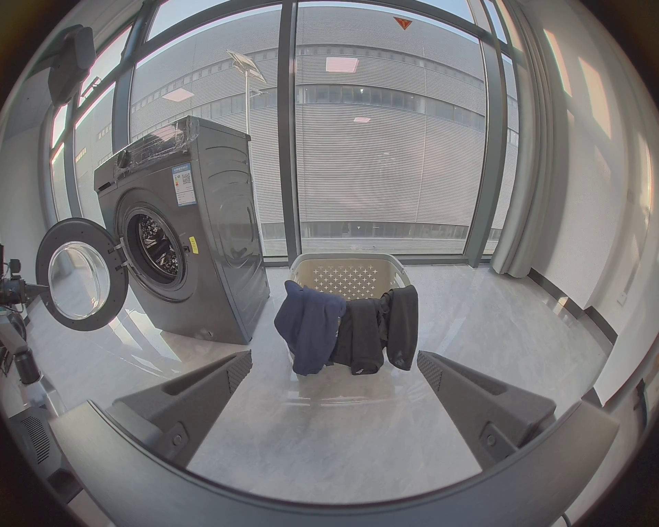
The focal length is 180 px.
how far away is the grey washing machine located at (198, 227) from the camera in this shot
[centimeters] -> 42.9 centimeters
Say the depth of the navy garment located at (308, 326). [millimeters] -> 473 millimeters
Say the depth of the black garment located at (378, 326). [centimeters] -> 48.2 centimeters
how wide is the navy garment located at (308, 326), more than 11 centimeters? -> Yep
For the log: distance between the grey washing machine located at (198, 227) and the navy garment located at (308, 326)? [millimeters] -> 419 millimeters
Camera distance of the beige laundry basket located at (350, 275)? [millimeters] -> 730 millimeters
